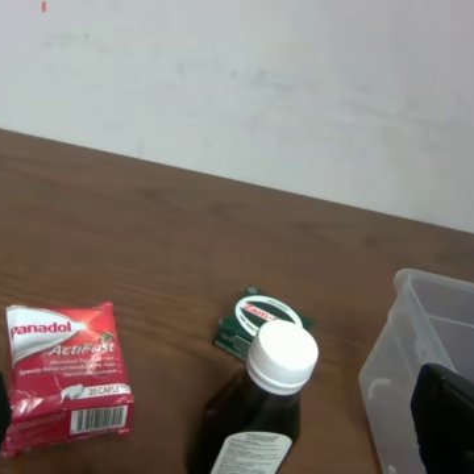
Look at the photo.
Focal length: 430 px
the white cap vs the small green box farther = the small green box
width (the white cap) = 29 millimeters
